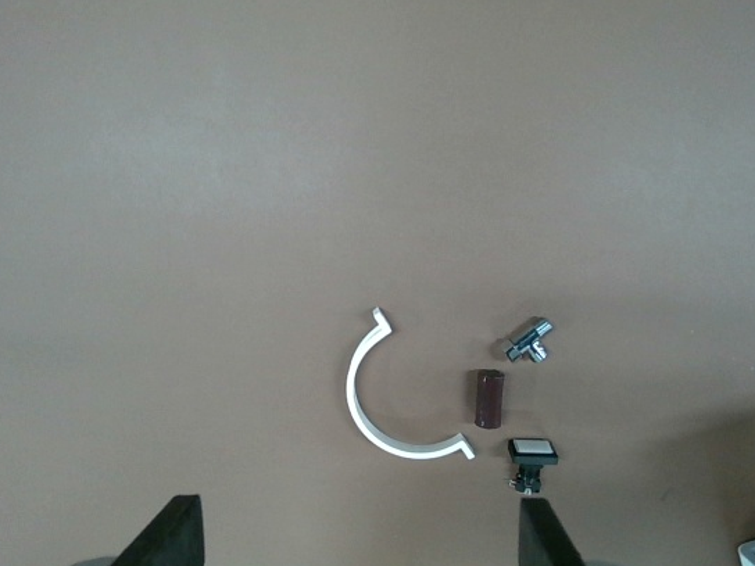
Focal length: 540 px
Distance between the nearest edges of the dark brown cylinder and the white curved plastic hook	0.019 metres
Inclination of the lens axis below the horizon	83°
